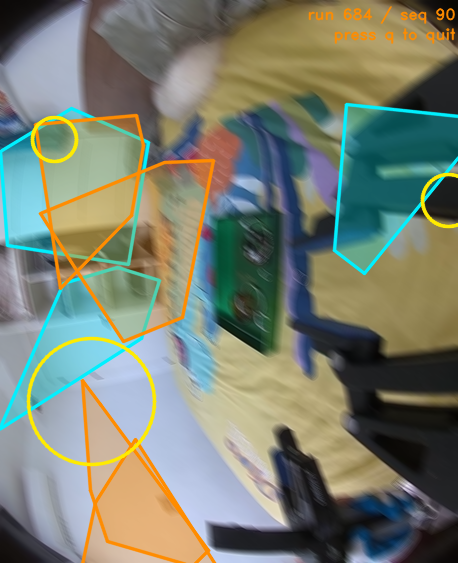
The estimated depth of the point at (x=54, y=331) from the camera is 1.7 m.
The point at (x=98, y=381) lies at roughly 2.1 m from the camera.
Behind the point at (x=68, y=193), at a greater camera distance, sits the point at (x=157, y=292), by 0.8 m.
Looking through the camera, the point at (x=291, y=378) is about 0.4 m away.
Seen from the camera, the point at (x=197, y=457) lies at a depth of 1.5 m.
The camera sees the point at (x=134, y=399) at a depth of 2.0 m.
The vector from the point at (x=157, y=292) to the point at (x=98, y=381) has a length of 1.5 m.
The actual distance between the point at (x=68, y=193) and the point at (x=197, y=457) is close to 2.4 m.
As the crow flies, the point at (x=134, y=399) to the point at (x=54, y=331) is 1.2 m.
